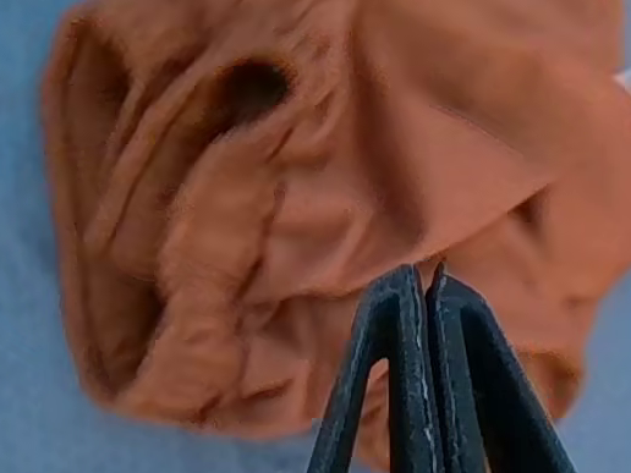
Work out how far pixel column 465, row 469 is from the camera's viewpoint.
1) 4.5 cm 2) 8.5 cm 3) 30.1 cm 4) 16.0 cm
2
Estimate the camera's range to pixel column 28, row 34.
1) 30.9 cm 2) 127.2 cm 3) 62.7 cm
1
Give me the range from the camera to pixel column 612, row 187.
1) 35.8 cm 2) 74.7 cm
1
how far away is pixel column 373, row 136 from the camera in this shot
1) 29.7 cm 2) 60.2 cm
1
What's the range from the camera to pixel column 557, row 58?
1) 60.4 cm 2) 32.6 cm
2
